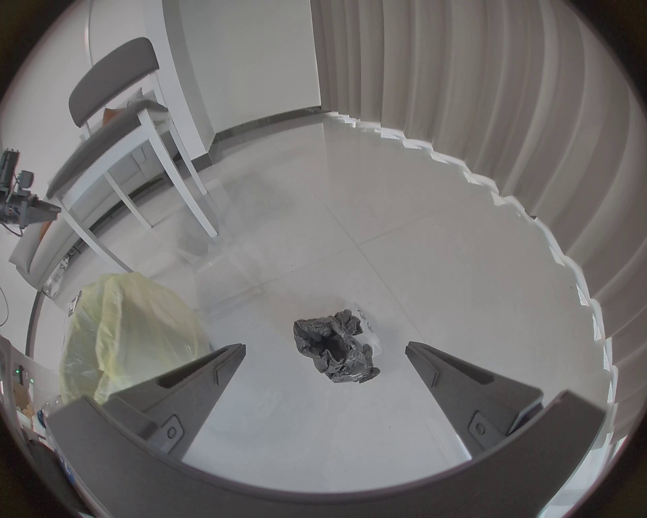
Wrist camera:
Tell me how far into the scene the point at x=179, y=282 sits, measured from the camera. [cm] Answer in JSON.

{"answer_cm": 42.5}

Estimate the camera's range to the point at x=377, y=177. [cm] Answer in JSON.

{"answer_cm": 63.5}

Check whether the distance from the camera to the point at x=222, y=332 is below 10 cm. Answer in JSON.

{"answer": false}

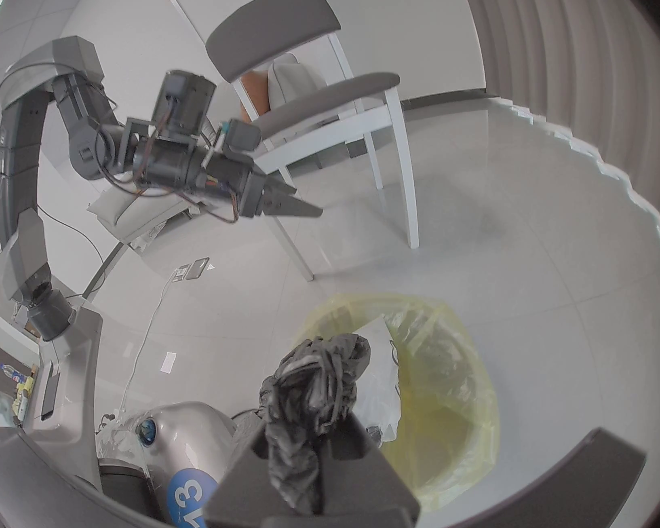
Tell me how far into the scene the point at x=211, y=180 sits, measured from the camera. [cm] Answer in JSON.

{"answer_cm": 19.4}

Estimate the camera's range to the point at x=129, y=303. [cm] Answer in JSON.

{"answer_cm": 106.8}

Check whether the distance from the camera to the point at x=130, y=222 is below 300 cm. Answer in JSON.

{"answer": true}

